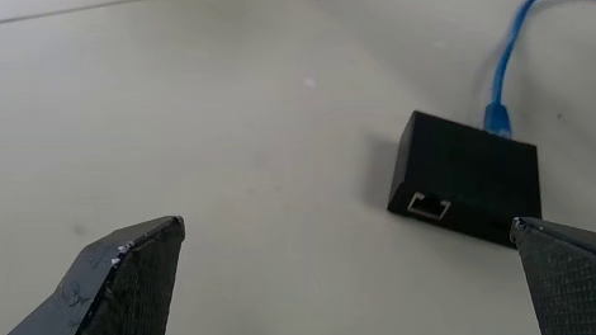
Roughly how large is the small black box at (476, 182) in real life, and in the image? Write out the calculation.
Actual span ≈ 5.2 cm
Endpoints: (397, 159), (540, 201)
Span in pixels = sqrt((540 - 397)^2 + (201 - 159)^2) = 149 px
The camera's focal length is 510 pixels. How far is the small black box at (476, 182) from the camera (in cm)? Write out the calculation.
Distance from the camera = focal length * actual span / span in pixels = 510 * 5.2 / 149 = 17.8 cm
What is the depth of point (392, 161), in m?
0.196
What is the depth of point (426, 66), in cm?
24.3
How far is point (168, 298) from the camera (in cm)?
8.8
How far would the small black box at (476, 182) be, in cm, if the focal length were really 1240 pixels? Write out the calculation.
Distance from the camera = focal length * actual span / span in pixels = 1240 * 5.2 / 149 = 43.3 cm
